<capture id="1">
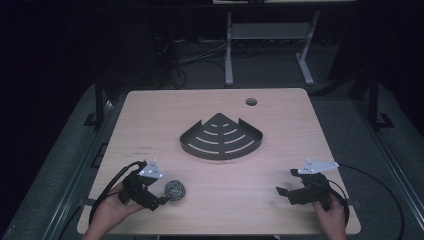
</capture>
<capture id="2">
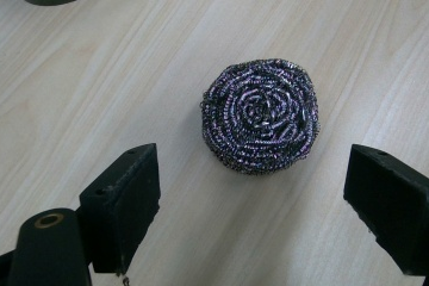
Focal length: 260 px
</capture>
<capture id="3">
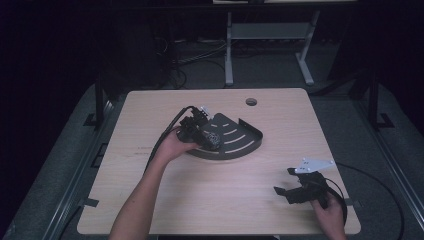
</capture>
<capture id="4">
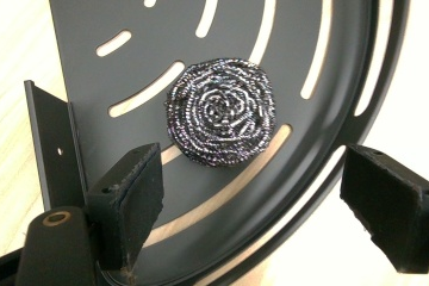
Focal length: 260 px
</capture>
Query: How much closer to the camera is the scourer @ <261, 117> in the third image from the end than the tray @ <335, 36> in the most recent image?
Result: 0.062 metres
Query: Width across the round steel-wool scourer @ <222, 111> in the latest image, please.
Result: 0.054 metres
